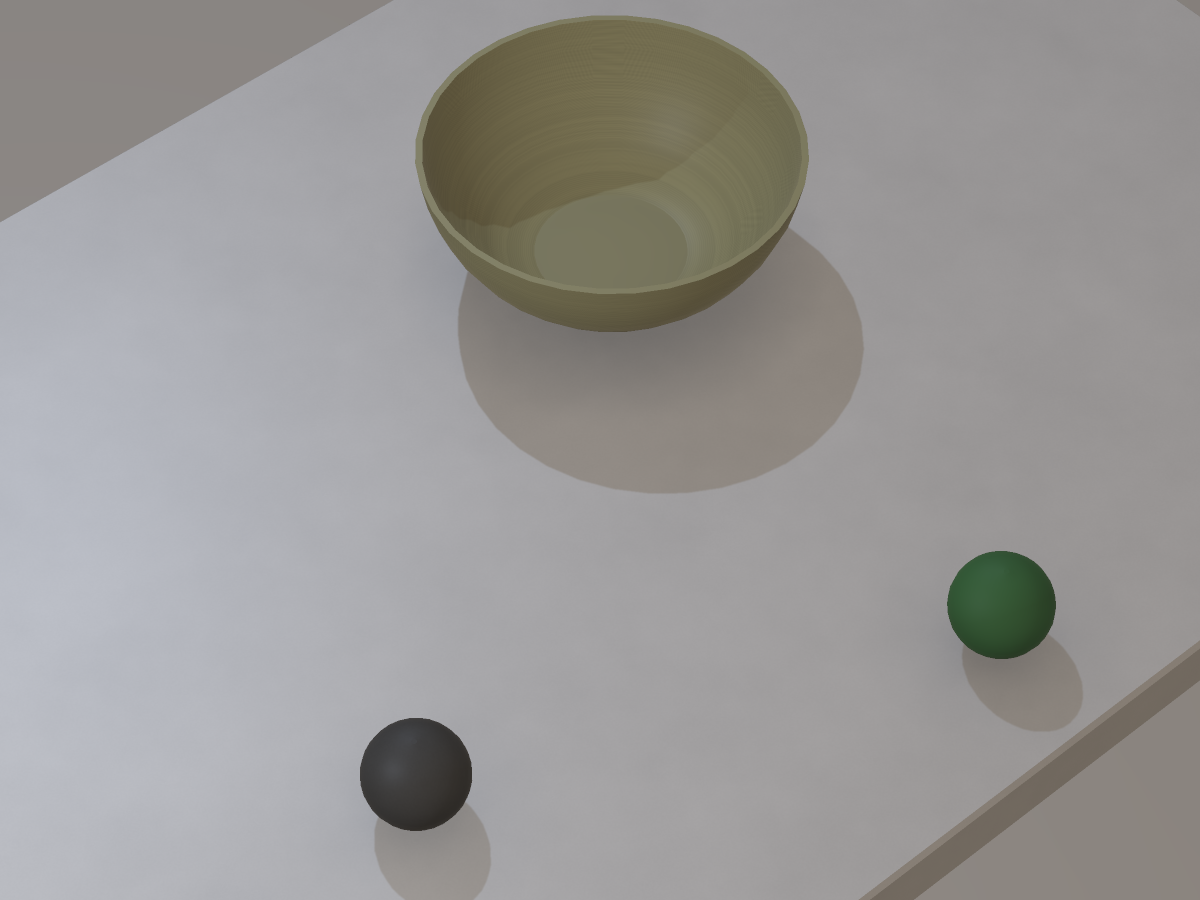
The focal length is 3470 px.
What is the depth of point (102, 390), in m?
1.473
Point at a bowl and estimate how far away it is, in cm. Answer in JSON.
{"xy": [611, 169], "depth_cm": 154.8}
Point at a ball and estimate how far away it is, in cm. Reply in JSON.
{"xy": [1001, 604], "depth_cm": 135.2}
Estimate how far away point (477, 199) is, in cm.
151.8
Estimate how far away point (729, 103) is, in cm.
152.7
